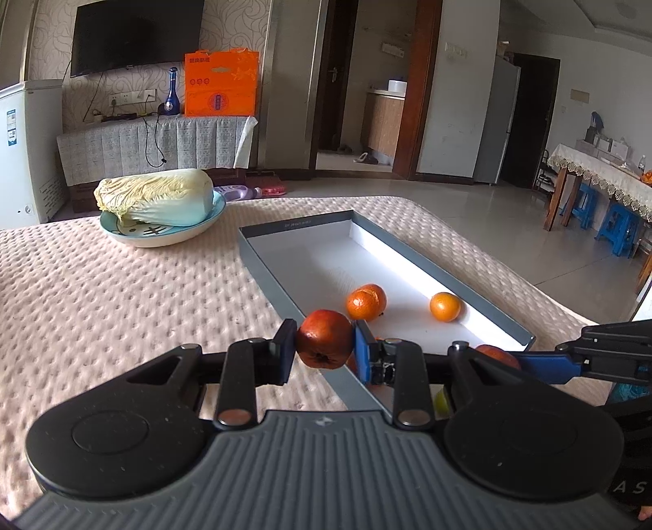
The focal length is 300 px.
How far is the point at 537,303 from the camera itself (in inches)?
13.81

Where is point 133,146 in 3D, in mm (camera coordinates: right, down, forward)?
(-1066, -607, 1366)

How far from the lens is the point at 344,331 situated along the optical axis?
0.142m

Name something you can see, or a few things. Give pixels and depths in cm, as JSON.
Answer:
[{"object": "cabbage", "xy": [157, 199], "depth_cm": 37.5}, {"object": "grey box", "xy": [269, 281], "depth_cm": 29.0}, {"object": "small red apple", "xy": [324, 344], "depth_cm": 13.7}, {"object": "pink quilted tabletop", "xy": [102, 293], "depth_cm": 27.7}]

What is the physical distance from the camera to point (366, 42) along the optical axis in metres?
2.897

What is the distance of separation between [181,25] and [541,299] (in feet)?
7.155

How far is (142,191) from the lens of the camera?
0.371m

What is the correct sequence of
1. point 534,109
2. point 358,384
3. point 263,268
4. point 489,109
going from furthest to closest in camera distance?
1. point 534,109
2. point 489,109
3. point 263,268
4. point 358,384

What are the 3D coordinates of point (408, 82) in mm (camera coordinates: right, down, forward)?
(751, -1556, 2345)

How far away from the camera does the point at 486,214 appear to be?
226.8cm

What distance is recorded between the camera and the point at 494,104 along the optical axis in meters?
2.564

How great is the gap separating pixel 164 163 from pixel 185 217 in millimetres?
1386

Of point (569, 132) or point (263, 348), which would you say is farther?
point (569, 132)

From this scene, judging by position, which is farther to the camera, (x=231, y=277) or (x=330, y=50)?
(x=330, y=50)

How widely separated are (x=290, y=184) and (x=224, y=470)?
2.206 metres

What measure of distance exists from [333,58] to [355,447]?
3.668m

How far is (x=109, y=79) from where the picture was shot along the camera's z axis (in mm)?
1383

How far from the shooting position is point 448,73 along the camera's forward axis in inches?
86.64
